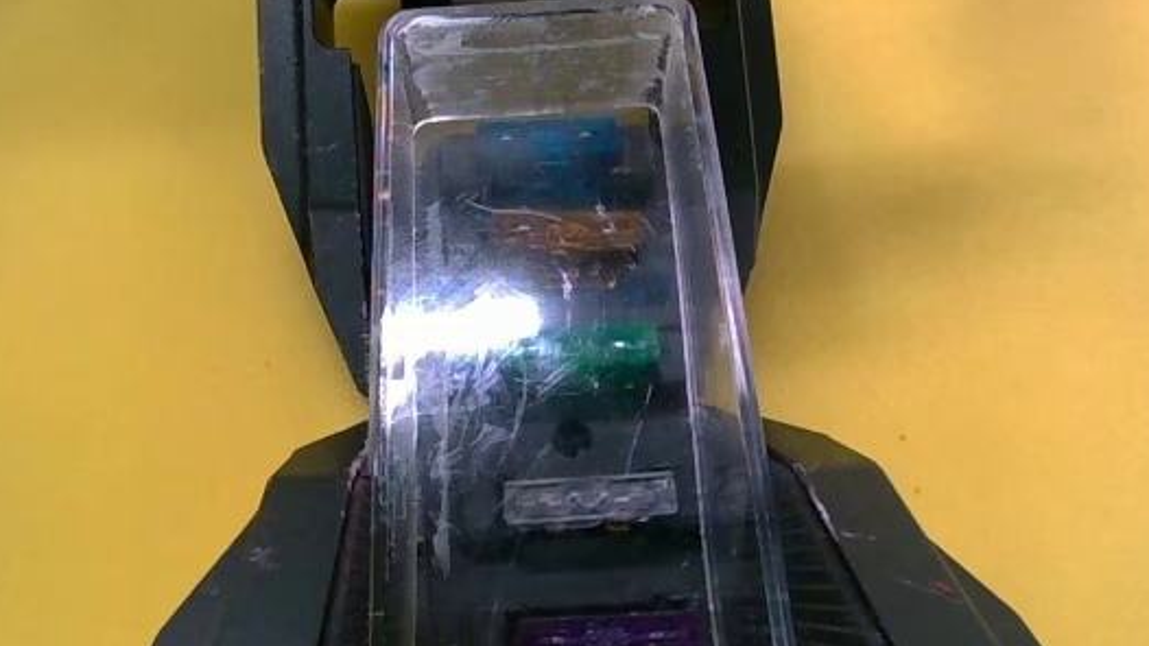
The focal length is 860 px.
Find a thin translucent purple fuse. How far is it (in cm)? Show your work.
Pixel: (641, 633)
Edge pixels: (514, 641), (702, 635)
Size in the image = sqrt((702 - 514)^2 + (641 - 635)^2) = 188 px
True size: about 1.7 cm
Distance = focal length * true size / size in the image = 860 * 1.7 / 188 = 7.8 cm
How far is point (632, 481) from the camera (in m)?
0.08
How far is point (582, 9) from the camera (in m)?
0.10
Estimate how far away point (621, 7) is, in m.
0.10
